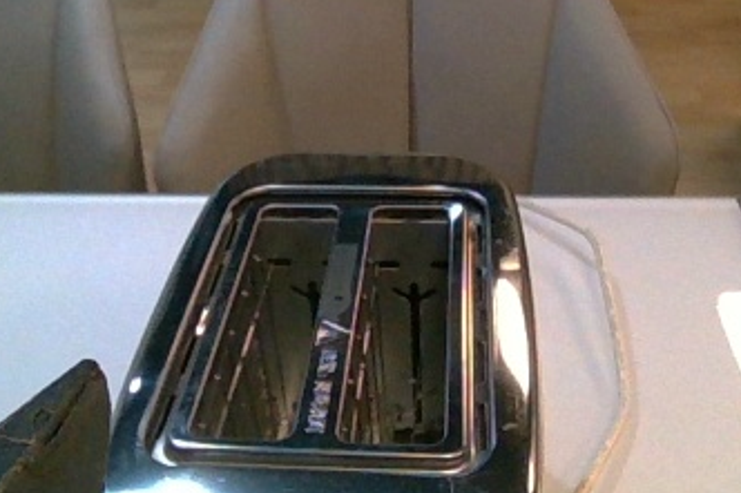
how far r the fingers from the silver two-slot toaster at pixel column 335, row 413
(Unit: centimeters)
21.6

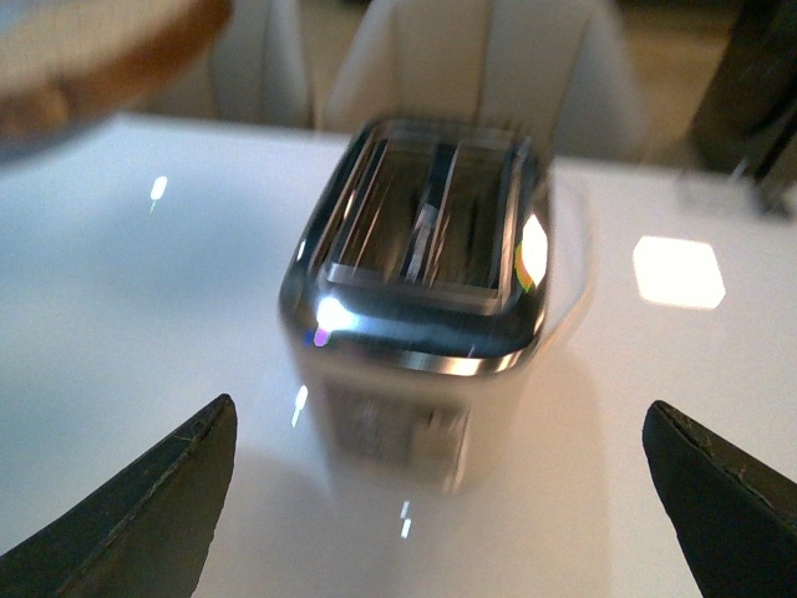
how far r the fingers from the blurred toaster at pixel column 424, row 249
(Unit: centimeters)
20.2

